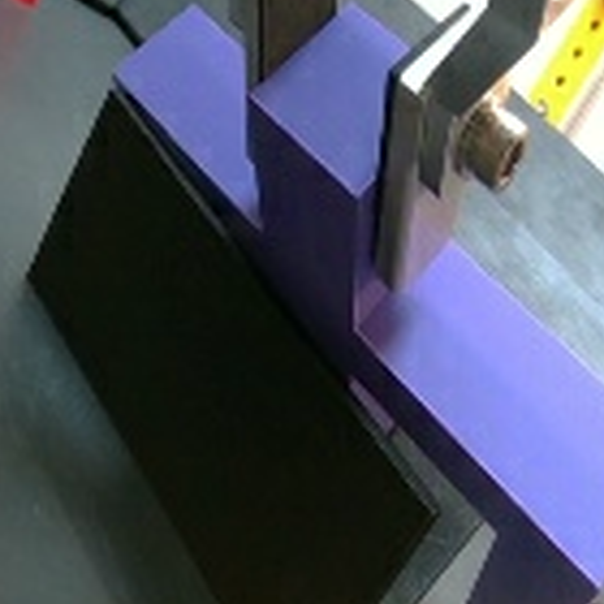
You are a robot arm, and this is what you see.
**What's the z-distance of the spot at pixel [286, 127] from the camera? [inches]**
5.2 inches

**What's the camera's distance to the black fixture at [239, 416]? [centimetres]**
15.7 centimetres

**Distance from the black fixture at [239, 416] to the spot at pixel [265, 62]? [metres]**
0.060 metres

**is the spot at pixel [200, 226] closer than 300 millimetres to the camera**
yes

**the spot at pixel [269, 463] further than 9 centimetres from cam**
yes

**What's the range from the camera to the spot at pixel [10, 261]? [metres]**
0.196 metres

